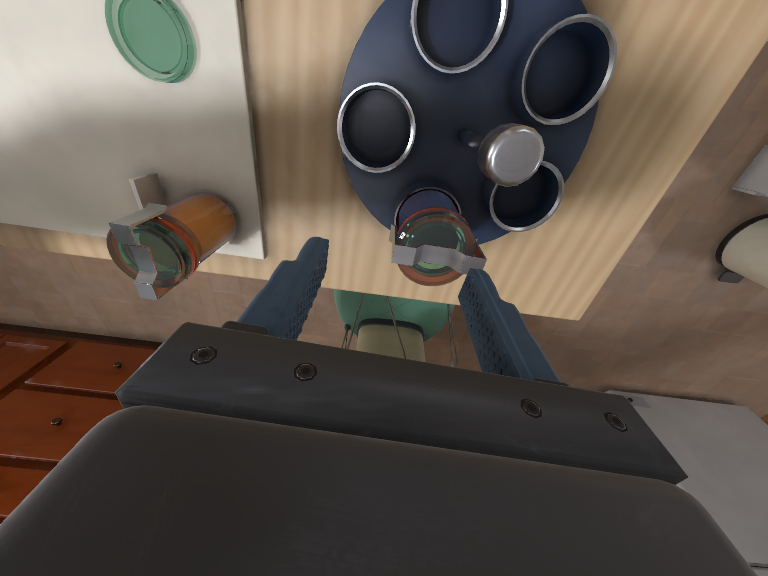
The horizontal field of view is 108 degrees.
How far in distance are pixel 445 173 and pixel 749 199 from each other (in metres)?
1.60

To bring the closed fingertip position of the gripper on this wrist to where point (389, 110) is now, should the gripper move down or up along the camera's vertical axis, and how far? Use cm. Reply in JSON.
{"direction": "up", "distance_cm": 14.1}

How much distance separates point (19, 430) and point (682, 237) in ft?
9.13

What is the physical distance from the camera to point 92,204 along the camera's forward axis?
11.73 inches

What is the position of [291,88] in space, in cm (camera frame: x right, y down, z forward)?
(-8.1, -17.4, 24.3)

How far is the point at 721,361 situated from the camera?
1548 millimetres

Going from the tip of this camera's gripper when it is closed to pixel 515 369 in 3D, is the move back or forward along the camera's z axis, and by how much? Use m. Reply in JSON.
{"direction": "back", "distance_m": 0.060}

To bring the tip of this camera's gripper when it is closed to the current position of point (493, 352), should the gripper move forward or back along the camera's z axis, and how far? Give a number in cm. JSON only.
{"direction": "back", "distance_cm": 4.5}

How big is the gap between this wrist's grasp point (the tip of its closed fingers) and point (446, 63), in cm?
18.4

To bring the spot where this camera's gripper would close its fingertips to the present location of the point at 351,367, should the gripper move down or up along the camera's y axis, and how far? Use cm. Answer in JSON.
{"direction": "down", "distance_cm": 2.8}

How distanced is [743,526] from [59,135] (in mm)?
2256

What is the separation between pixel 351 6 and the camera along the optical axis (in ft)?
0.70

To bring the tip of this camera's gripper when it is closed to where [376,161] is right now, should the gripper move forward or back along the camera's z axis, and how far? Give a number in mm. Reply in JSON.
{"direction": "forward", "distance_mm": 108}

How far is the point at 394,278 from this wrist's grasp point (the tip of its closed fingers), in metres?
0.19

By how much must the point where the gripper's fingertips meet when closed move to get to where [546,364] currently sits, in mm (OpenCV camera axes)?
(48, 36, -57)

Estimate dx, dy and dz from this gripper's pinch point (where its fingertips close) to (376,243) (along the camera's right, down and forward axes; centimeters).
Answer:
(-1.6, -4.1, 16.7)

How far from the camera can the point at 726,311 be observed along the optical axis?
4.480 ft

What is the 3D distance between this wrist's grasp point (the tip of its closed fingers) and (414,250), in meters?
0.04

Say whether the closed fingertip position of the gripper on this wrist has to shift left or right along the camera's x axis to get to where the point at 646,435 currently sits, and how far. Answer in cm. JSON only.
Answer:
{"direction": "right", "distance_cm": 5.2}

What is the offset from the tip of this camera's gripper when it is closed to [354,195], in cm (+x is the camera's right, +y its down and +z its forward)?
(-3.8, -8.6, 13.9)
